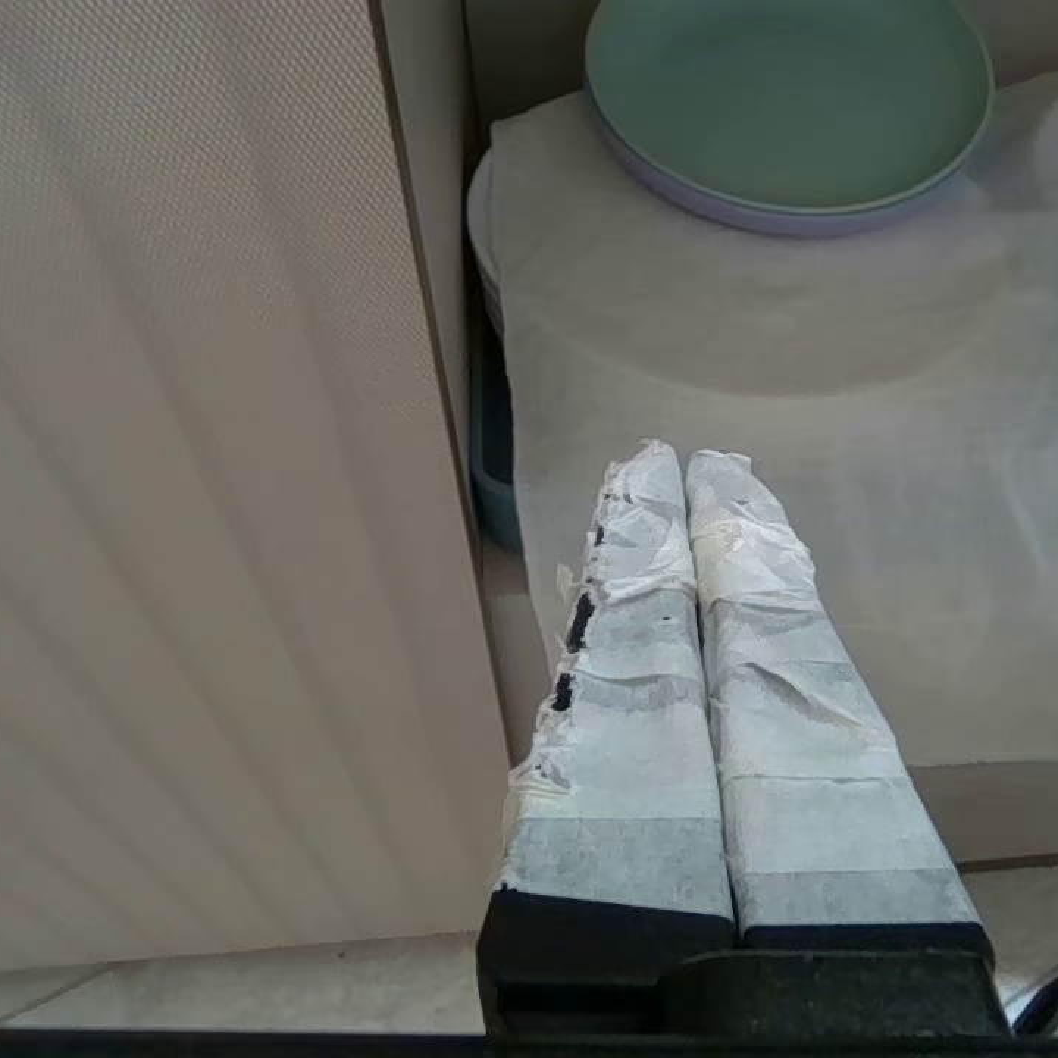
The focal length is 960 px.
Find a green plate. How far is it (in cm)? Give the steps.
Position in the image: (807, 105)
Edges: (597, 107), (989, 107)
Size in the image = 989 − 597 = 392 px
True size ≈ 18.9 cm
Depth = focal length × true size / size in the image = 960 × 18.9 / 392 = 46.3 cm
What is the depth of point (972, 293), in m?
0.418
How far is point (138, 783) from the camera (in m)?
0.462
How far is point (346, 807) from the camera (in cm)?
49.7
